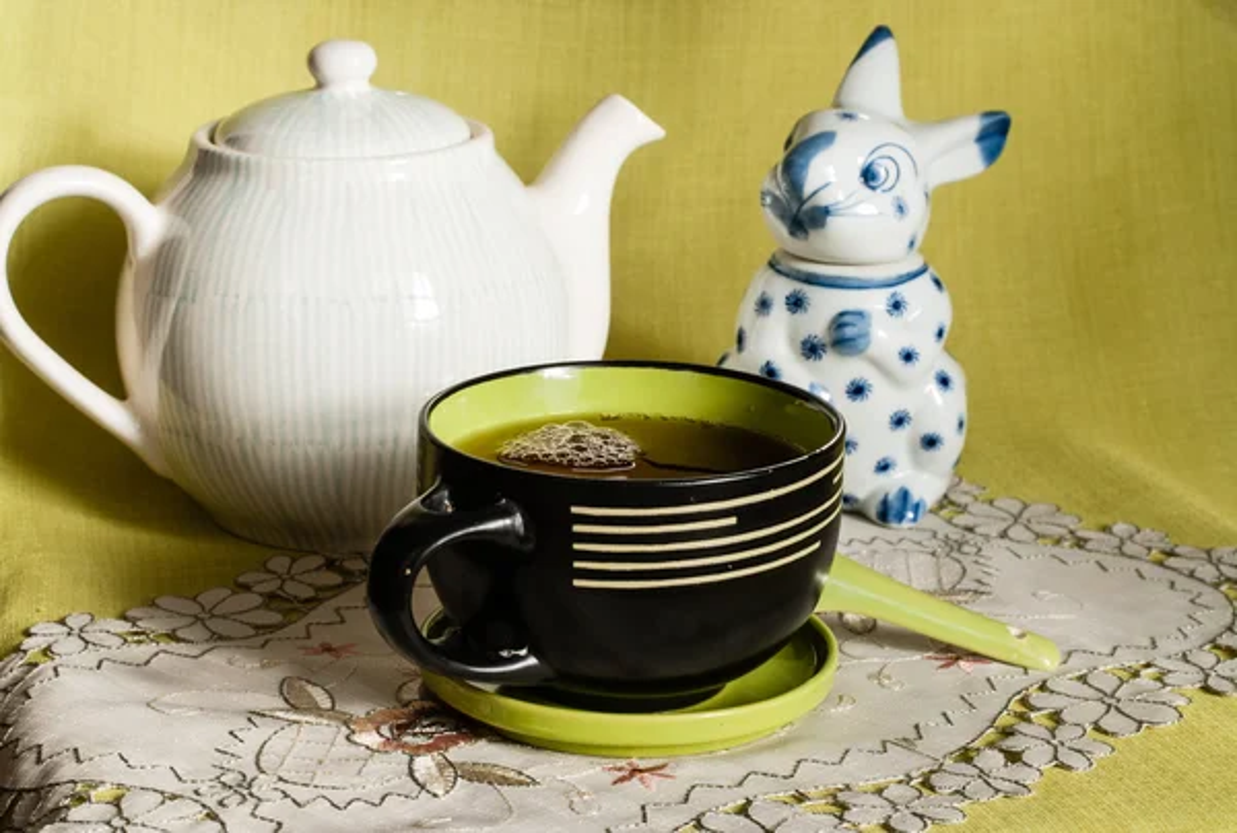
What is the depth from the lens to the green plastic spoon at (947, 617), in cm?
98.8
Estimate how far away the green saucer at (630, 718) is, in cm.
92.4
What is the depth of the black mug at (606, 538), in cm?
90.2
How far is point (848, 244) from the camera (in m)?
1.103
